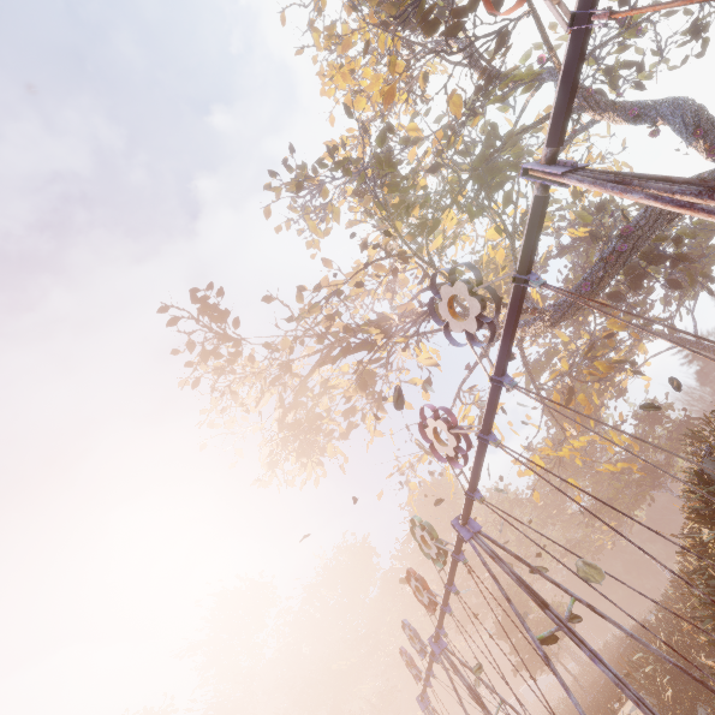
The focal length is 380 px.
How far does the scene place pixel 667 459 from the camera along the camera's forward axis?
39.1 metres

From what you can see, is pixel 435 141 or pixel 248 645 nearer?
pixel 435 141

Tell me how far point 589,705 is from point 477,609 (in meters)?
21.1

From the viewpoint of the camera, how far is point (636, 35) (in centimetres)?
2078

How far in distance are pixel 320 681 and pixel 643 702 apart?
2362 inches

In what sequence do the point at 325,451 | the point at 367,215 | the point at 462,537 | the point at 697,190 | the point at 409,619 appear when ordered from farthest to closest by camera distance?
the point at 409,619 > the point at 325,451 > the point at 367,215 > the point at 462,537 > the point at 697,190

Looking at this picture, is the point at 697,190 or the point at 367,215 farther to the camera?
the point at 367,215

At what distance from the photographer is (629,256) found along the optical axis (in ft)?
47.3

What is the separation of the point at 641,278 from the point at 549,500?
44.3 m

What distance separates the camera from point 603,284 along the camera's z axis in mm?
14791

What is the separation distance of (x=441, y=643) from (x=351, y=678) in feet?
195

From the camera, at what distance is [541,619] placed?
3599cm

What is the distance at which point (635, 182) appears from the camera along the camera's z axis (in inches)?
118

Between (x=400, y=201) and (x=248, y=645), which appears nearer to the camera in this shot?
(x=400, y=201)

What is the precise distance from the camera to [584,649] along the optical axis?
18.3ft

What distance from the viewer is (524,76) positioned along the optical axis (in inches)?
718

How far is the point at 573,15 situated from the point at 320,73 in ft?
103

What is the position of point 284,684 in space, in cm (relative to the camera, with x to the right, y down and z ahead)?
(-1032, 4584, 5376)

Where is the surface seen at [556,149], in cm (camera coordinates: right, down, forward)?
(175, -183, 342)

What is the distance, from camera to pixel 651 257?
58.5 ft

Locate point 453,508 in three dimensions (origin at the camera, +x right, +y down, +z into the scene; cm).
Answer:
(1320, 2088, 5332)

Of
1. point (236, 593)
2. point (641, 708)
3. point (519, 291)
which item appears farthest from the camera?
point (236, 593)

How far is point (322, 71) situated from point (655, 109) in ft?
80.5
